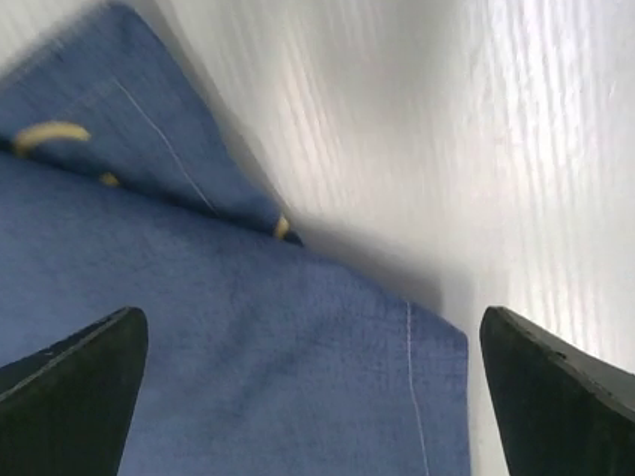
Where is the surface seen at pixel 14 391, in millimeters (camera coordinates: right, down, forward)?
(-47, 24, 90)

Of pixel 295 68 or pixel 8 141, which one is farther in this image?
pixel 8 141

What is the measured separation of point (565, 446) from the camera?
3.89 inches

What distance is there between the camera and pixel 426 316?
0.757ft

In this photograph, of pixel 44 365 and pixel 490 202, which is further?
pixel 490 202

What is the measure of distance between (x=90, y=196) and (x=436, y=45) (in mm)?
130

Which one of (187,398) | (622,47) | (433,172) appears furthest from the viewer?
(187,398)

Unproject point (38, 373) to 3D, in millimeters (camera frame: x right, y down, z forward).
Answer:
(-46, 23, 98)

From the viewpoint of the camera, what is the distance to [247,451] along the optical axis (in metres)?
0.287

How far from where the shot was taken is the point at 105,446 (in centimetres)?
12.1

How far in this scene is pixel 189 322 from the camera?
244mm

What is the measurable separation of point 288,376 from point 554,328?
11.2 centimetres

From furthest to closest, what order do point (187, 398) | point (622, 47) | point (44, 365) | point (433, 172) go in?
point (187, 398), point (433, 172), point (622, 47), point (44, 365)

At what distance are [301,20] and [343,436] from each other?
18.7 cm

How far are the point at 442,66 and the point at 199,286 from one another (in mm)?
123

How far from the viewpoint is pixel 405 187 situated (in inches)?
7.95

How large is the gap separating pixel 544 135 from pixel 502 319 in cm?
8.0

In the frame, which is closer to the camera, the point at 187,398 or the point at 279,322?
the point at 279,322

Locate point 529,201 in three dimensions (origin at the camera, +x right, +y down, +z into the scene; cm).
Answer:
(7.3, -1.3, 20.0)

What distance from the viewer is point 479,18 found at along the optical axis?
170 mm

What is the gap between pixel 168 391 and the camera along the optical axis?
0.267m

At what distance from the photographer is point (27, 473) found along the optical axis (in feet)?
0.294

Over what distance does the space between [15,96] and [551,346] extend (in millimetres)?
182
